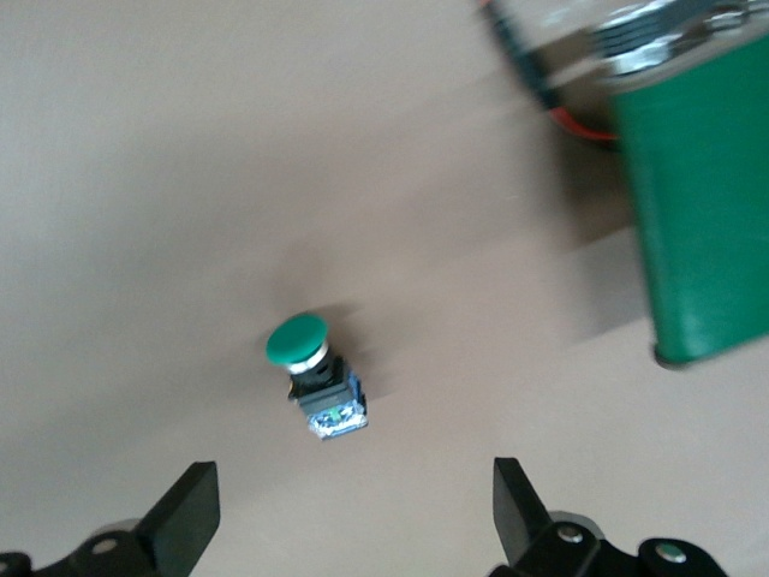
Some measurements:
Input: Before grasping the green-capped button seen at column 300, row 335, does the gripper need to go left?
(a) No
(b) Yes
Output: b
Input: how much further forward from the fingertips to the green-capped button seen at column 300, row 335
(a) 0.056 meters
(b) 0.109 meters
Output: b
